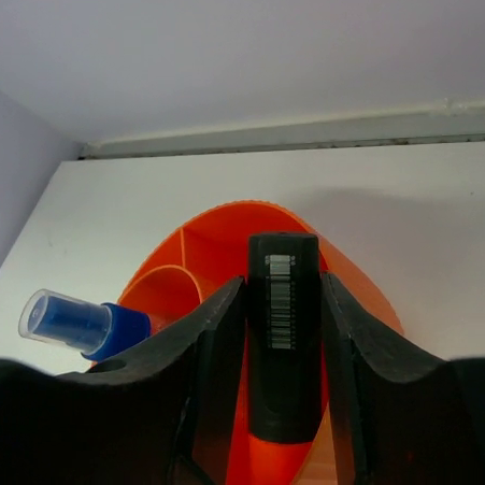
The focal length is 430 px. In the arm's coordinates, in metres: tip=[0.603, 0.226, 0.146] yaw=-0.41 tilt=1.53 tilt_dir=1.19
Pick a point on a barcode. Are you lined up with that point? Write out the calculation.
Barcode: pixel (284, 334)
Going straight down, the gripper lands at: (283, 284)
Error right in the picture ≈ 0.002 m
Error up in the picture ≈ -0.020 m
Picture right, in the arm's axes = (cos(yaw), sin(yaw)) = (cos(-0.41), sin(-0.41)) = (0.917, -0.399)
Picture up, in the arm's axes = (-sin(yaw), cos(yaw)) = (0.399, 0.917)
Move = error right × picture right + error up × picture up = 0.002 × (0.917, -0.399) + (-0.020) × (0.399, 0.917) = (-0.006, -0.019) m
Goal = tip + move = (0.603, 0.226) + (-0.006, -0.019) = (0.597, 0.207) m
Length of the move = √((-0.006)² + (-0.019)²) = 0.01992 m
Lined up (within 0.02 m)? 0.01992 < 0.02, so yes
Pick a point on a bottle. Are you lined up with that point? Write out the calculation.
Bottle: pixel (79, 324)
Going straight down, the gripper lands at: (283, 284)
Error right in the picture ≈ -0.067 m
Error up in the picture ≈ -0.011 m
Picture right, in the arm's axes = (cos(yaw), sin(yaw)) = (cos(-0.41), sin(-0.41)) = (0.917, -0.399)
Picture up, in the arm's axes = (-sin(yaw), cos(yaw)) = (0.399, 0.917)
Move = error right × picture right + error up × picture up = -0.067 × (0.917, -0.399) + (-0.011) × (0.399, 0.917) = (-0.066, 0.017) m
Goal = tip + move = (0.603, 0.226) + (-0.066, 0.017) = (0.537, 0.243) m
Length of the move = √((-0.066)² + 0.017²) = 0.068 m
Lined up (within 0.02 m)? 0.068 ≥ 0.02, so no
